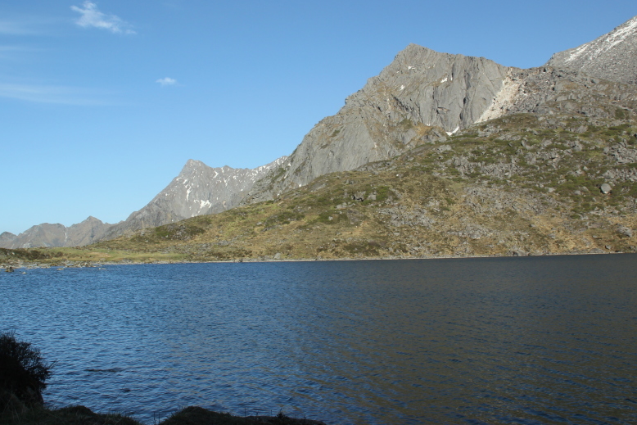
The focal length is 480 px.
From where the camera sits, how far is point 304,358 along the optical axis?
40777 mm

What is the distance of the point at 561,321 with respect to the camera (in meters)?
53.4

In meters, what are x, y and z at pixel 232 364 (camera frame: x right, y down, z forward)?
(-6.80, 12.08, 38.95)

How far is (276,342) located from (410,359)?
13828 mm

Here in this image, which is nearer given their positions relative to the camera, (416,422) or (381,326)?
(416,422)

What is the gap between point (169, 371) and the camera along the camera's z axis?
37.1m

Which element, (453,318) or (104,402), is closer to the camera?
(104,402)

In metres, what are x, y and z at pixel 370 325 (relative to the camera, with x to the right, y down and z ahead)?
(5.78, 12.58, 54.43)

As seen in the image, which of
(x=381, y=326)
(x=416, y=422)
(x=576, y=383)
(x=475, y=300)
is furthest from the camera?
(x=475, y=300)

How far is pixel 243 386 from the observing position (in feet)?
109

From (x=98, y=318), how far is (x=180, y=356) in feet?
83.6

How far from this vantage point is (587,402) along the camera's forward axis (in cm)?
2910

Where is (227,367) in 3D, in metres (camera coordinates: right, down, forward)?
(-7.12, 12.04, 38.20)

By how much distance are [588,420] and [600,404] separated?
2788mm

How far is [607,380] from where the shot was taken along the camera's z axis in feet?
108

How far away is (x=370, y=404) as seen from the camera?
97.2 ft

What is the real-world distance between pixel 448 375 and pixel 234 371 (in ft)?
51.6

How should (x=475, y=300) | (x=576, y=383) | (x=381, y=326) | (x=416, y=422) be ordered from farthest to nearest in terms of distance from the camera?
(x=475, y=300), (x=381, y=326), (x=576, y=383), (x=416, y=422)

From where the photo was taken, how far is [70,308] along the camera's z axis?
70095 millimetres

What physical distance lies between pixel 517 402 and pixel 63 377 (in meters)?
30.8

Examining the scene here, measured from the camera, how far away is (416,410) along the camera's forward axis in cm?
2840

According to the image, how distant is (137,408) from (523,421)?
857 inches
